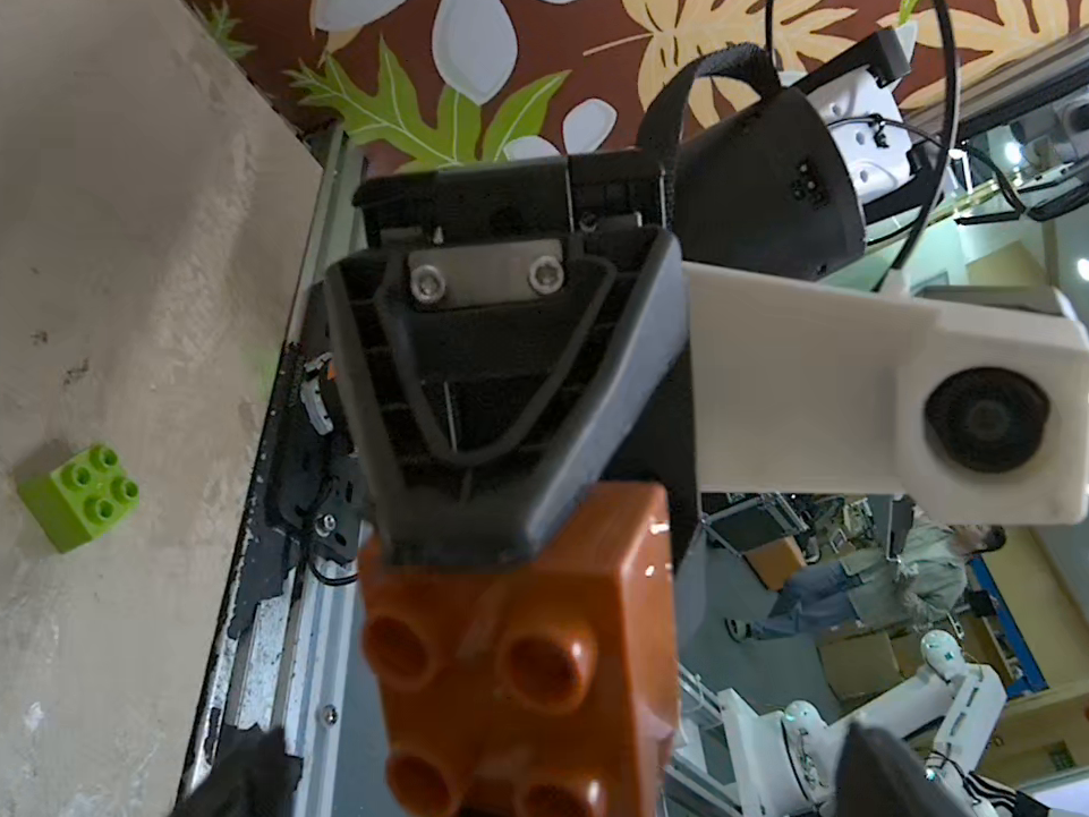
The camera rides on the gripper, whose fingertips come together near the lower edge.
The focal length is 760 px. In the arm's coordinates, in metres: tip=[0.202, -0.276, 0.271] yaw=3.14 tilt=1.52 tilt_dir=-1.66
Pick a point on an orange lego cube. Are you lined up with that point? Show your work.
Orange lego cube: at (527, 675)
Where the gripper would land if lowered vertically: (576, 775)
Error right in the picture ≈ -0.022 m
Error up in the picture ≈ -0.003 m
Picture right, in the arm's axes = (cos(yaw), sin(yaw)) = (cos(3.14), sin(3.14)) = (-1.000, 0.002)
Picture up, in the arm's axes = (-sin(yaw), cos(yaw)) = (-0.002, -1.000)
Move = error right · picture right + error up · picture up = -0.022 · (-1.000, 0.002) + (-0.003) · (-0.002, -1.000) = (0.022, 0.003) m
New position = tip + move = (0.202, -0.276) + (0.022, 0.003) = (0.224, -0.273) m
Distance to move = √(0.022² + 0.003²) = 0.022 m
Lined up (within 0.02 m)? 0.022 ≥ 0.02, so no
